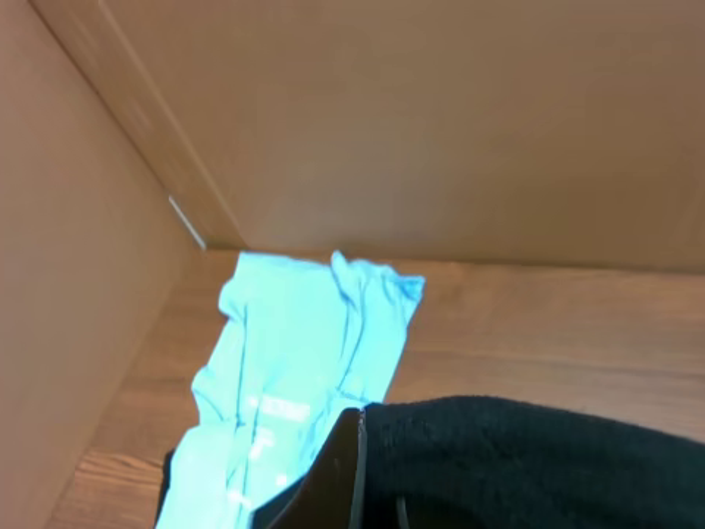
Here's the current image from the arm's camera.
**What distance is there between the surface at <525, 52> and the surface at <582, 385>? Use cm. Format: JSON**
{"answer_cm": 42}

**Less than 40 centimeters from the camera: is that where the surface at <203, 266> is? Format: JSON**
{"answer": false}

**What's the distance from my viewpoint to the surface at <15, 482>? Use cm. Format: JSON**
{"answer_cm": 60}

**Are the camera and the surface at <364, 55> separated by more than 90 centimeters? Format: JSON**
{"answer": false}

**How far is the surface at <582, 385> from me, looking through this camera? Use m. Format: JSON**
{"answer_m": 0.61}

